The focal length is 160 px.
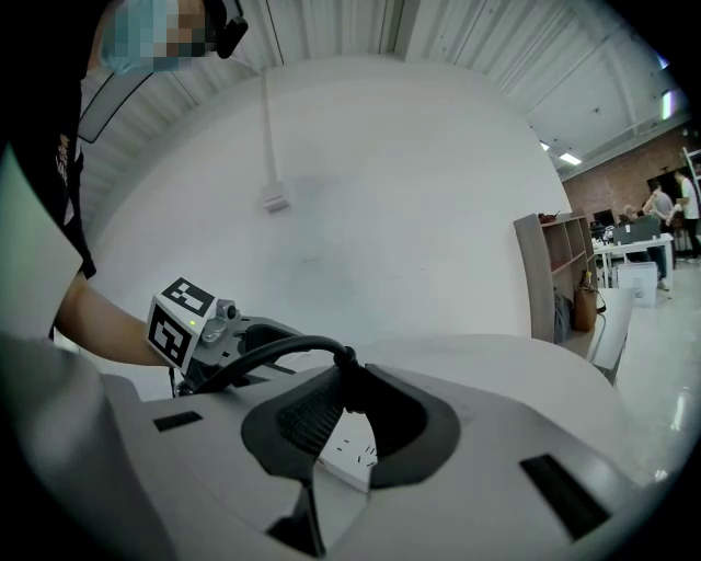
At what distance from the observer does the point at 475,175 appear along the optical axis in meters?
0.612

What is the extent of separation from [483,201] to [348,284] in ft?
2.373

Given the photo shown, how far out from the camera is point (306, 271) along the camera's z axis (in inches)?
22.35

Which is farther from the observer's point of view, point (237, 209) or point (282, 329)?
point (237, 209)

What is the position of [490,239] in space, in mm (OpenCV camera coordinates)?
(602, -174, 597)

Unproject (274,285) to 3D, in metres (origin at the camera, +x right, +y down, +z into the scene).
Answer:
(-0.286, 0.024, 0.564)

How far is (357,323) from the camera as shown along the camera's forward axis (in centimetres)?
56.5

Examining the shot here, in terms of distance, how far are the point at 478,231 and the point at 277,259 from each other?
81.8 cm

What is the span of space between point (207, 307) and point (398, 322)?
0.542 m

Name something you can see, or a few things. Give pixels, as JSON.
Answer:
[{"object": "black plug", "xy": [347, 377]}]

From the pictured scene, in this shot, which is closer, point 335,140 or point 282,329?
point 282,329

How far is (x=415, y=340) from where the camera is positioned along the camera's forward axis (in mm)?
567

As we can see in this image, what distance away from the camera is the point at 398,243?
1.900 feet

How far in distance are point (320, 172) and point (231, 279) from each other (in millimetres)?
548

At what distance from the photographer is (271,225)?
1.873ft

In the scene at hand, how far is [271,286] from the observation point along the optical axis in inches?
22.20

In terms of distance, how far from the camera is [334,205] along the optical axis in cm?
57.9

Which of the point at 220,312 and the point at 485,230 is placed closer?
the point at 220,312
